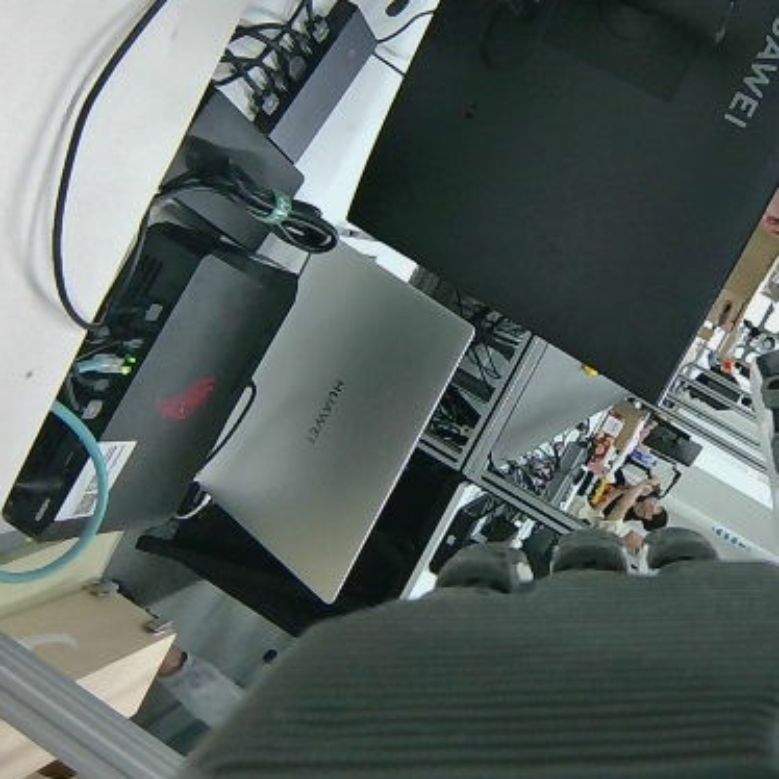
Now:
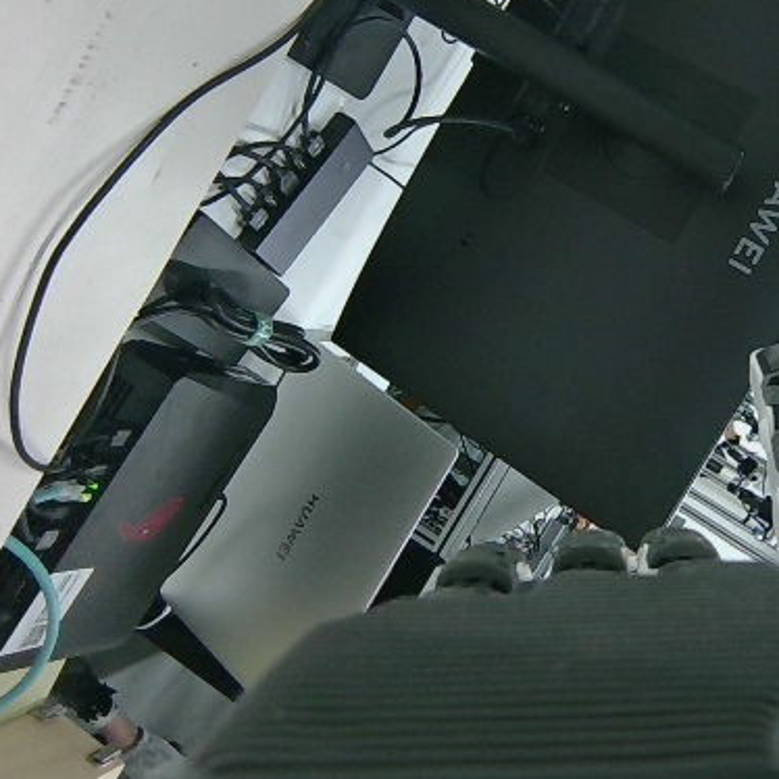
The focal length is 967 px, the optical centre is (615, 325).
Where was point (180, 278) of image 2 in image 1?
[199, 155]
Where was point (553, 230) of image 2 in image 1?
[554, 96]
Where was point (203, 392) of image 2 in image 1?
[228, 272]
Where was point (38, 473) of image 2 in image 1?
[81, 333]
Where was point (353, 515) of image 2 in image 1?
[377, 396]
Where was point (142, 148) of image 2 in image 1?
[159, 5]
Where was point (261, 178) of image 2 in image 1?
[270, 62]
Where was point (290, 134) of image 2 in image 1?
[295, 18]
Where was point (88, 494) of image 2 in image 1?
[127, 367]
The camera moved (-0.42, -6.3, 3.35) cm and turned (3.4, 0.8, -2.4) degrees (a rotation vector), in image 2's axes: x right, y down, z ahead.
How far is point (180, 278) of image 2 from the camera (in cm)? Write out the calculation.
Match in image 1: (199, 155)
Lens distortion: small
Without the rotation = (199, 155) rotated by (-3.4, -0.8, 2.4) degrees = (193, 195)
Disparity in y = 195 − 278 = -83 px
Pixels from centre = 195 − 325 = -130 px
Depth = (focal length × move down − pixels from centre × move ahead) / disparity = (967 × (-6.3) − (-130) × 3.35) / (-83) = (-6092.1 − (-435.5)) / (-83) = -5656.6 / (-83) = 68.2 cm
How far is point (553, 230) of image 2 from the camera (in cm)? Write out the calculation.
Match in image 1: (554, 96)
Lens distortion: small
Without the rotation = (554, 96) rotated by (-3.4, -0.8, 2.4) degrees = (550, 153)
Disparity in y = 153 − 230 = -77 px
Pixels from centre = 153 − 325 = -172 px
Depth = (focal length × move down − pixels from centre × move ahead) / disparity = (967 × (-6.3) − (-172) × 3.35) / (-77) = (-6092.1 − (-576.2)) / (-77) = -5515.9 / (-77) = 71.6 cm
